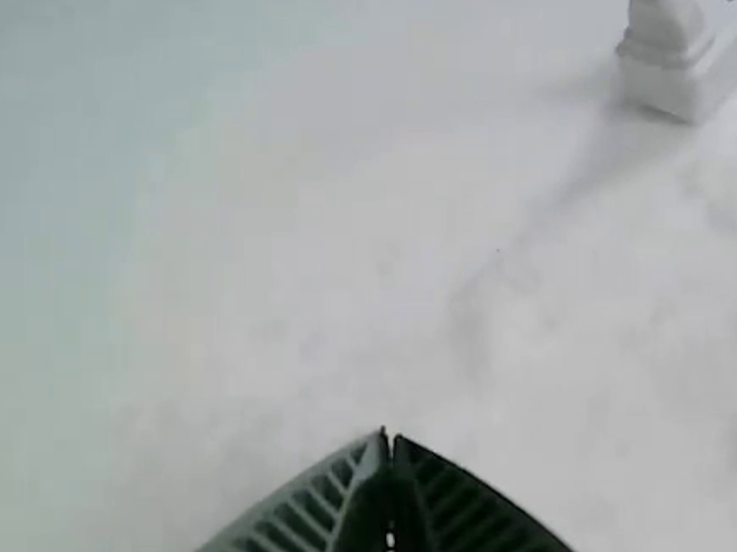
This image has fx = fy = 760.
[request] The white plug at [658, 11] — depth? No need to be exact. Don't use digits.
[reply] nineteen centimetres
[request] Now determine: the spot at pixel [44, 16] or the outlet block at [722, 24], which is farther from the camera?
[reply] the spot at pixel [44, 16]
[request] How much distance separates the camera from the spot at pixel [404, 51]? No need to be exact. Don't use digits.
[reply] twenty-eight centimetres
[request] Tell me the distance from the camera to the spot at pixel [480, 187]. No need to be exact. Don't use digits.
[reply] twenty-three centimetres
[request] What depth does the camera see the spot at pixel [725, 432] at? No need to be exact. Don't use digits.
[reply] seventeen centimetres
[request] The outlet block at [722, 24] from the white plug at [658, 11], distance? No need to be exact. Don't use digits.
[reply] two centimetres
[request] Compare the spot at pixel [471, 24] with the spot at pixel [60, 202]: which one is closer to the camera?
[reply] the spot at pixel [471, 24]
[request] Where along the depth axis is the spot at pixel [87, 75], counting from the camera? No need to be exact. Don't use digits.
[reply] thirty-six centimetres
